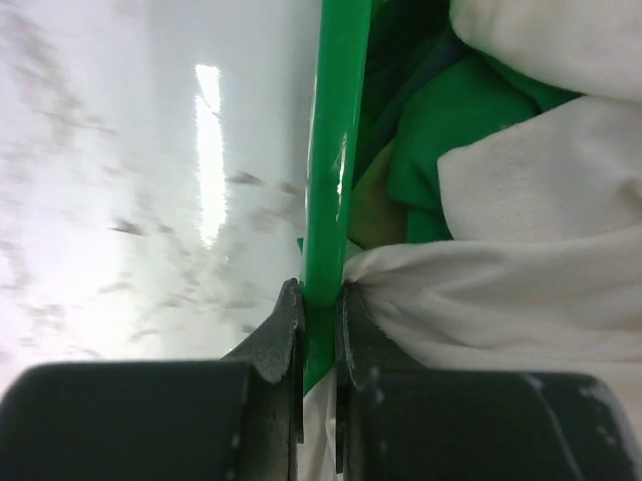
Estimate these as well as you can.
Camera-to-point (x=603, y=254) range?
Close to 126 millimeters.
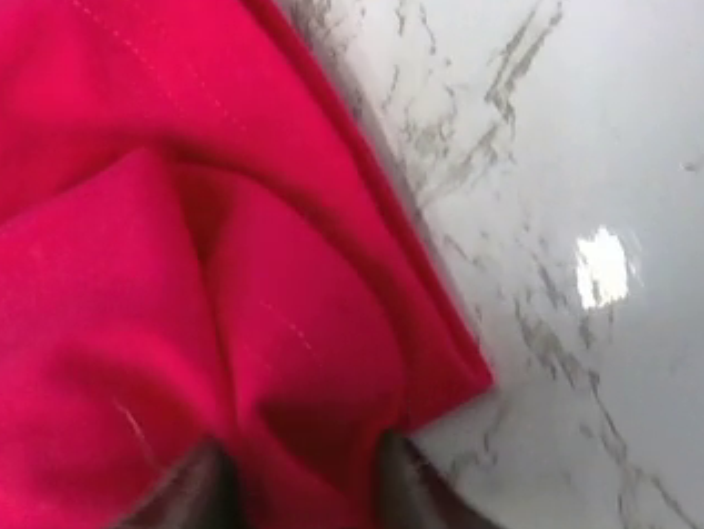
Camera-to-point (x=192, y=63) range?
Close to 148 millimeters.
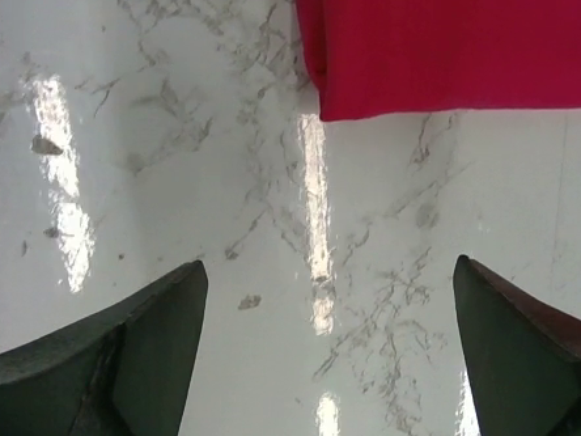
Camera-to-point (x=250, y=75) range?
Close to 207 millimeters.
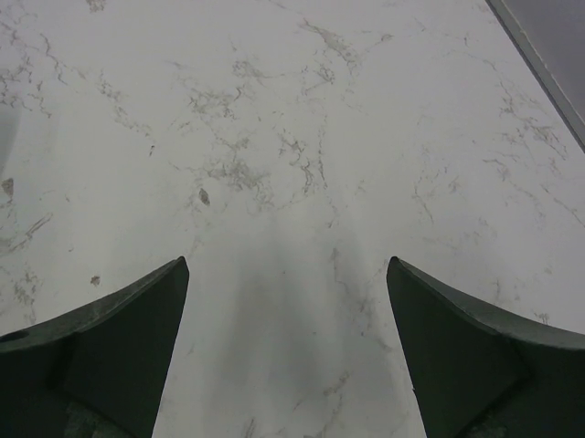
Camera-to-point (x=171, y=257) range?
Close to 212 millimeters.
